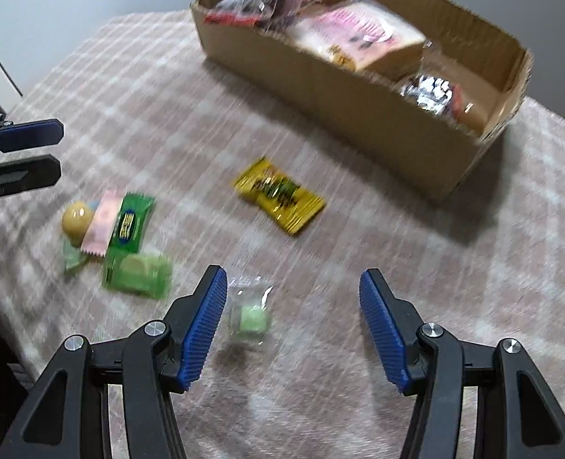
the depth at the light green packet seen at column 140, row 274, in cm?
14.9 cm
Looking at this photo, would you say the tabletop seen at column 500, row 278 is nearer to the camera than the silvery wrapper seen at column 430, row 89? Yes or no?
yes
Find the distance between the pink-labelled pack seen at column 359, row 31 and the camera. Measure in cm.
17.6 cm
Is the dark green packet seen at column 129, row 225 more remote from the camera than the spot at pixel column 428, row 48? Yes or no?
no
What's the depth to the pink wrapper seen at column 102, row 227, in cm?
16.2 cm
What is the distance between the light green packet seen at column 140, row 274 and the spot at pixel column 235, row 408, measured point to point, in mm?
89 mm
